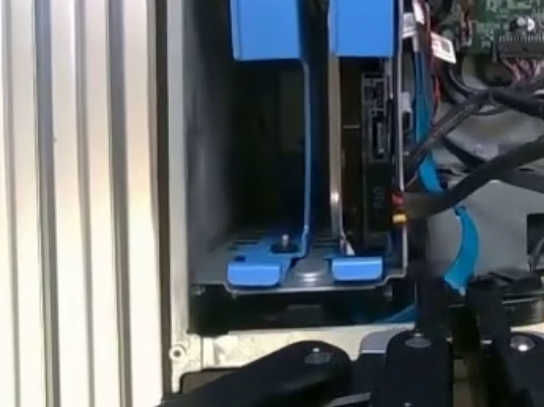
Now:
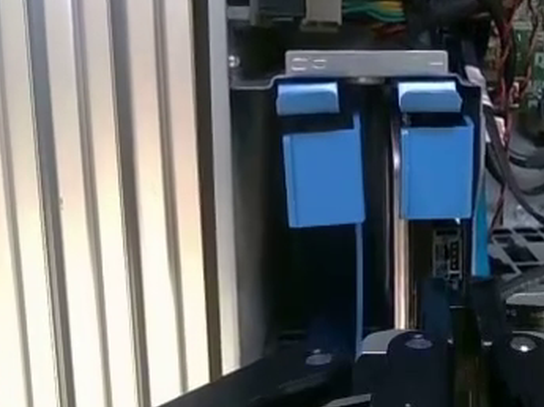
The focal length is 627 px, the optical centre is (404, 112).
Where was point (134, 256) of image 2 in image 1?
[120, 185]
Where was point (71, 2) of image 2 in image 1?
out of view
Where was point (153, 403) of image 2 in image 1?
[132, 329]
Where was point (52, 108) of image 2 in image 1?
[52, 47]
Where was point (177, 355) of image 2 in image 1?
[156, 282]
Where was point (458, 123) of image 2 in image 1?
out of view
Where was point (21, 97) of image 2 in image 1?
[24, 37]
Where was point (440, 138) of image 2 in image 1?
out of view
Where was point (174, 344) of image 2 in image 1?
[153, 271]
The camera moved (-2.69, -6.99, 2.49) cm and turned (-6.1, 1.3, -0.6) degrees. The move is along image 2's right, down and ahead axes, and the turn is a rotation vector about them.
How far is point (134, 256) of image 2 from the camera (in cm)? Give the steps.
Same point in image 1: (120, 185)
Lens distortion: small
With the camera's turn undone = (120, 185) rotated by (6.1, -1.3, 0.6) degrees = (104, 115)
Shift in y = 115 - 256 = -141 px
Pixels from centre = 115 - 112 = 3 px
Depth = (focal length × move down - pixels from centre × move ahead) / shift = (627 × (-6.99) - 3 × 2.49) / (-141) = (-4382.73 - 7.47) / (-141) = -4390.2 / (-141) = 31.1 cm
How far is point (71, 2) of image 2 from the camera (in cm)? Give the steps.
Same point in image 1: out of view, so can't triangulate
Depth ≈ 29.7 cm
